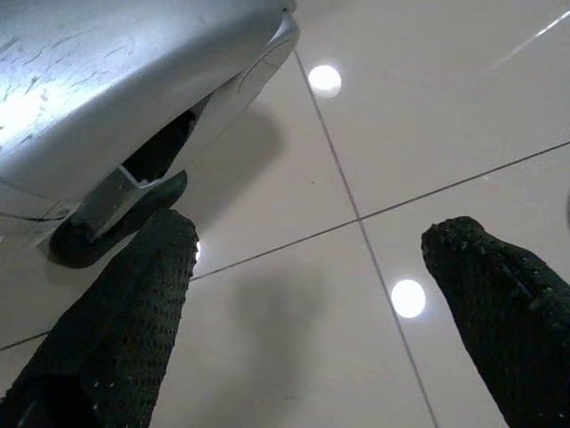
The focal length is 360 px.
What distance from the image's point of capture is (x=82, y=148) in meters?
0.15

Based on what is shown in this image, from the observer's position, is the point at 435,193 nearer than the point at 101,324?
No

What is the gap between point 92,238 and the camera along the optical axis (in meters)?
0.45

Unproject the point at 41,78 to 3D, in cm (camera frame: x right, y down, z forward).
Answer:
(-8.9, -4.8, 13.4)

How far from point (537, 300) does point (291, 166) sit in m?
0.50

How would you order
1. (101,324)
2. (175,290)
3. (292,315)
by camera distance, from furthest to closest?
(292,315) > (175,290) > (101,324)

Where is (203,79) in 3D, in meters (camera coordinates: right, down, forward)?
(-0.043, -0.069, 0.193)

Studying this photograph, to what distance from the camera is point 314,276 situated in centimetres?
54.1

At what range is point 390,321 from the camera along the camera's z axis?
1.777 feet

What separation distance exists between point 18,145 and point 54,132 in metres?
0.01

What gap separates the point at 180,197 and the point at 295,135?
0.20 meters

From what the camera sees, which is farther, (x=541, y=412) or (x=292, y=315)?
(x=292, y=315)

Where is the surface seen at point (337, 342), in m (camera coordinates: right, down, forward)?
(0.078, 0.192, 0.525)

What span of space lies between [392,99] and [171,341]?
60.2cm

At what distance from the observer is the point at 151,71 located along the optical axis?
0.16 meters

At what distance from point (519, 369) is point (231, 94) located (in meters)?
0.24

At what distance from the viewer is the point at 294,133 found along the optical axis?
1.867 ft

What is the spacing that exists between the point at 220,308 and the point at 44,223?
0.37 m

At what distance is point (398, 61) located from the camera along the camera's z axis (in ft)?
2.03

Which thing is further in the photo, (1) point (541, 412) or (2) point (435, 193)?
(2) point (435, 193)

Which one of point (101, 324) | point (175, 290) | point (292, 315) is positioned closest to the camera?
point (101, 324)

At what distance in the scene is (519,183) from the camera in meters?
0.61

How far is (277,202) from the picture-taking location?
1.798 feet
